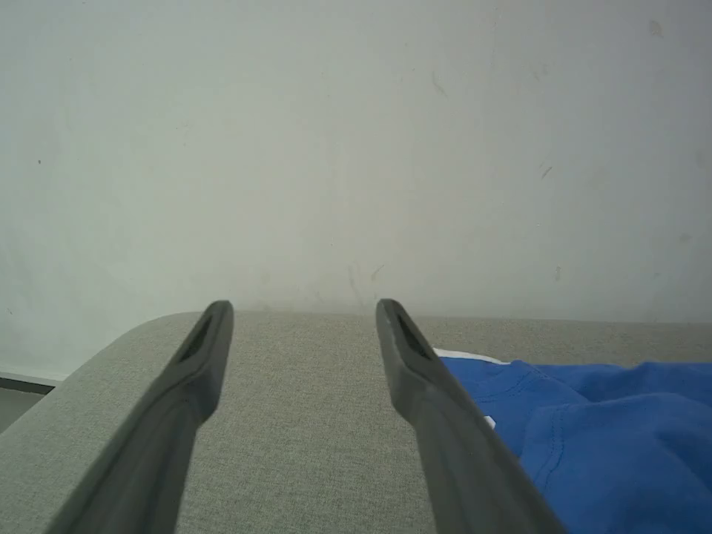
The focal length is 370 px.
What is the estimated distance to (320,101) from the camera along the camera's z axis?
421 millimetres

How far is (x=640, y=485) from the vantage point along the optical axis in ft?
0.511

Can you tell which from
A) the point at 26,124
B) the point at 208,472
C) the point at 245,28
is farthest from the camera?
the point at 26,124

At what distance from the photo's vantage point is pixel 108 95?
1.518 feet

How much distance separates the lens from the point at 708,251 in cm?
41.9

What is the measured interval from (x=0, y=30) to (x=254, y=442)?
0.672 meters

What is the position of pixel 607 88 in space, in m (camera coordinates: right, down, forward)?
(0.245, -0.174, 0.365)

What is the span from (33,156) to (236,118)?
38.8 cm

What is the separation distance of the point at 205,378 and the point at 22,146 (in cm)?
72.1

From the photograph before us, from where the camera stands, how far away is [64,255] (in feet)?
2.041

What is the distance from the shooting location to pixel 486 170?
1.391 ft

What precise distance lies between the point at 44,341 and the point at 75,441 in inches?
27.44

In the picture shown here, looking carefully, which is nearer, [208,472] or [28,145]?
[208,472]

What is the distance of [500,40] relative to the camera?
362mm

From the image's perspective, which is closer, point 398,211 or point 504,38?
point 504,38

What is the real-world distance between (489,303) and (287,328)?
0.898 ft

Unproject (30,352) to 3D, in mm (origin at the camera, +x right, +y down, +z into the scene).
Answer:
(-794, 213, 802)

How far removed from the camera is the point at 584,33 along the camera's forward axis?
1.138 feet

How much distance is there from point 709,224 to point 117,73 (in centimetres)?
73.0

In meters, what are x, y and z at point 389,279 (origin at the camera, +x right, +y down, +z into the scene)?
(0.046, 0.018, 0.518)

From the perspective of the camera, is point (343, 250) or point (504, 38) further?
point (343, 250)

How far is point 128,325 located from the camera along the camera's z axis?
2.218 feet

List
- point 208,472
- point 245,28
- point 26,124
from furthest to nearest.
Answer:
point 26,124
point 245,28
point 208,472
